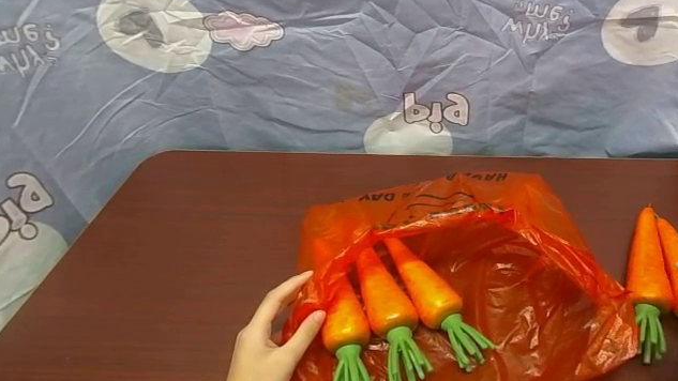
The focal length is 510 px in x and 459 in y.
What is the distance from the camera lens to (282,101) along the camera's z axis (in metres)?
0.754

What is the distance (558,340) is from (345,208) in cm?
26.8

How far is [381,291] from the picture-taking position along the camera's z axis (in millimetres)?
510

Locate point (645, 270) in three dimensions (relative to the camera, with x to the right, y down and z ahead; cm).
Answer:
(30.1, 9.1, 45.9)

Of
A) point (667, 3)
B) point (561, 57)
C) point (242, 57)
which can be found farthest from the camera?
point (242, 57)

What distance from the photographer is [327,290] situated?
49.1 centimetres

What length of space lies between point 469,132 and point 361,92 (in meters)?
0.172

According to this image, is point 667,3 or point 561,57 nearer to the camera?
point 667,3

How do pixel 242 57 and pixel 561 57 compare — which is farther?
pixel 242 57

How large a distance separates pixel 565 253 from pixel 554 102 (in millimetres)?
313

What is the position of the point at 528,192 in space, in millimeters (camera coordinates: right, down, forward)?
(204, 4, 525)

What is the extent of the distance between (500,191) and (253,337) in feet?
0.921

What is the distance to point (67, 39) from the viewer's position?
2.255ft

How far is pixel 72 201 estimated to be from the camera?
74.3 centimetres

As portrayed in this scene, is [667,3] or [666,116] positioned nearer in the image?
[667,3]

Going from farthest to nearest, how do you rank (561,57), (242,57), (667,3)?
(242,57) > (561,57) > (667,3)

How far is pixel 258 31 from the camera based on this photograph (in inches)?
26.37

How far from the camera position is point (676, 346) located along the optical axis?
0.434m

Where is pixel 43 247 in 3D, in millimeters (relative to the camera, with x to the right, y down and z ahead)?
(-336, 70, 705)

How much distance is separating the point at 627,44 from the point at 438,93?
0.264 meters

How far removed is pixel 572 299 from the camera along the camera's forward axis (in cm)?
49.3

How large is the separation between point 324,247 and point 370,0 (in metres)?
0.324

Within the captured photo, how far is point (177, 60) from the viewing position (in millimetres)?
720
